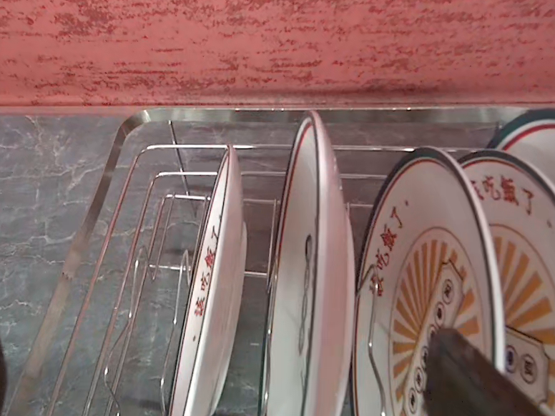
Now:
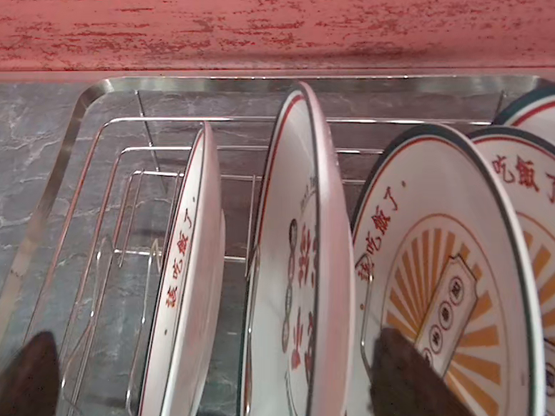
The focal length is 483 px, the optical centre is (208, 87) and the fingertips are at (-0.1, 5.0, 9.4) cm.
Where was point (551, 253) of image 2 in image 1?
[529, 258]
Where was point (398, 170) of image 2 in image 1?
[401, 191]
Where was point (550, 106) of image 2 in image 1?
[529, 132]
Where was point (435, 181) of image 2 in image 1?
[431, 199]
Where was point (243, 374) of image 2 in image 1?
[264, 377]
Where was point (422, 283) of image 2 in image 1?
[421, 289]
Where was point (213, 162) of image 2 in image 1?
[237, 183]
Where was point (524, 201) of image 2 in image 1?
[507, 214]
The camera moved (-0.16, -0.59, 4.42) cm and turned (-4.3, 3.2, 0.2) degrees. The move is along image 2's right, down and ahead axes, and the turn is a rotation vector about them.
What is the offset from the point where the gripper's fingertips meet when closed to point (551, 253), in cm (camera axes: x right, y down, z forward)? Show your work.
Match in image 1: (529, 258)
Lens distortion: small
With the camera's turn undone = (529, 258) rotated by (4.3, -3.2, -0.2) degrees = (485, 212)
Shift in x = 485 - 551 = -66 px
Pixels from centre = 485 - 208 = 277 px
Depth = (focal length × move right - pixels from centre × move ahead) / shift = (483 × (-0.16) - 277 × 4.42) / (-66) = (-77.28 - 1224.34) / (-66) = -1301.62 / (-66) = 19.7 cm
Right of the camera ≈ 14.0 cm
Down from the camera ≈ 6.4 cm
Offset = (right, down, depth) - fingertips = (14.0, 6.4, 19.7) - (-0.1, 5.0, 9.4) = (14.1, 1.4, 10.3) cm
Would closing now pinch that exact spot? no
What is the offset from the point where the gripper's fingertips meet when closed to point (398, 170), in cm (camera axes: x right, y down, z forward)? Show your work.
Match in image 1: (401, 191)
Lens distortion: small
With the camera's turn undone = (401, 191) rotated by (4.3, -3.2, -0.2) degrees = (368, 151)
Shift in x = 368 - 398 = -30 px
Pixels from centre = 368 - 208 = 160 px
Depth = (focal length × move right - pixels from centre × move ahead) / shift = (483 × (-0.16) - 160 × 4.42) / (-30) = (-77.28 - 707.2) / (-30) = -784.48 / (-30) = 26.1 cm
Right of the camera ≈ 10.3 cm
Down from the camera ≈ 4.2 cm
Offset = (right, down, depth) - fingertips = (10.3, 4.2, 26.1) - (-0.1, 5.0, 9.4) = (10.4, -0.8, 16.7) cm
Would closing now pinch that exact spot? no
